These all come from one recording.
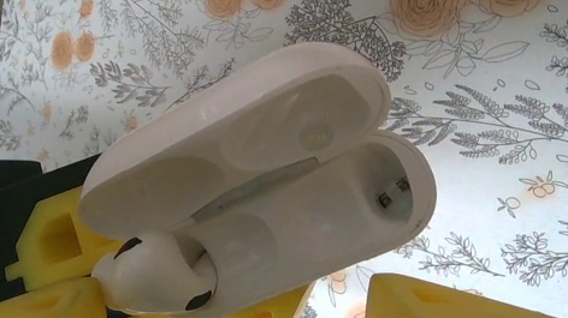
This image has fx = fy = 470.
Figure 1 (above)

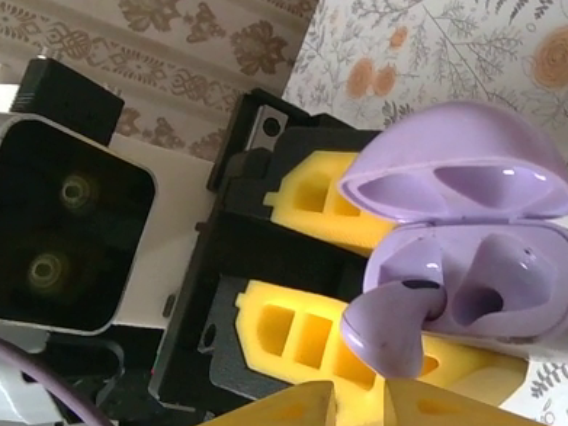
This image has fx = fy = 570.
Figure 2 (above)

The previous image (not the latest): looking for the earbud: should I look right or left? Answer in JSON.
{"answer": "left"}
